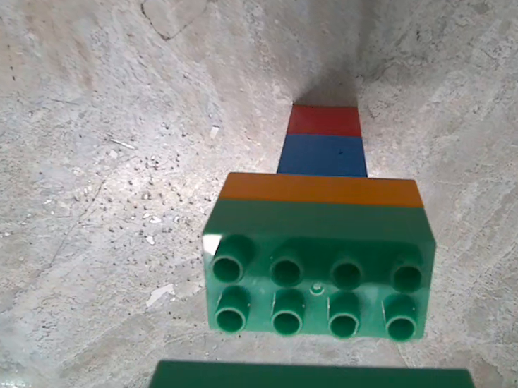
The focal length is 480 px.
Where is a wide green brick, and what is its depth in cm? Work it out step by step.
Location: (323, 269)
Endpoints: (205, 265), (431, 275)
Size in pixels = √((431 − 205)² + (275 − 265)²) = 226 px
Physical size ≈ 6.1 cm
Depth = focal length × physical size / size in pixels = 480 × 6.1 / 226 = 13.0 cm
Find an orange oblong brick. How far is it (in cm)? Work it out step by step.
Location: (248, 186)
Endpoints: (223, 185), (419, 193)
Size in pixels = √((419 − 223)² + (193 − 185)²) = 196 px
Physical size ≈ 6.2 cm
Depth = focal length × physical size / size in pixels = 480 × 6.2 / 196 = 15.2 cm
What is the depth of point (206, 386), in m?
0.088
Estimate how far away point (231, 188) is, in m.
0.150
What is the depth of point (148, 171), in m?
0.250
